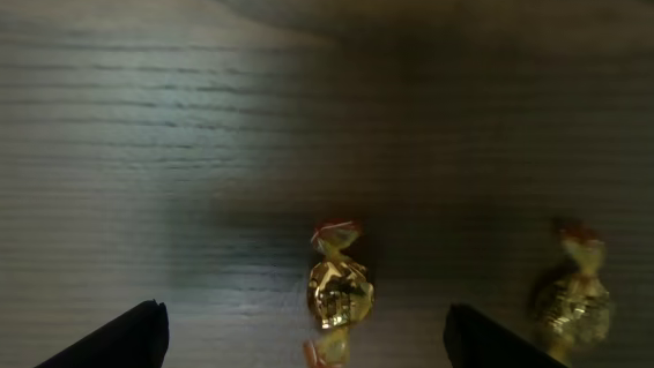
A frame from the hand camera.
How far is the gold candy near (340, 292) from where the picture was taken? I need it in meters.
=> 0.119
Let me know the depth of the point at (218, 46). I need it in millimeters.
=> 113
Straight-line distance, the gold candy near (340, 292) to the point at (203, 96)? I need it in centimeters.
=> 7.5
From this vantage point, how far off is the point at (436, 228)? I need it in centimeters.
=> 13.4
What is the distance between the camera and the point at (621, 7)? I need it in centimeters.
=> 12.1
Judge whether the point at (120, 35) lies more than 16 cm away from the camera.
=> No.
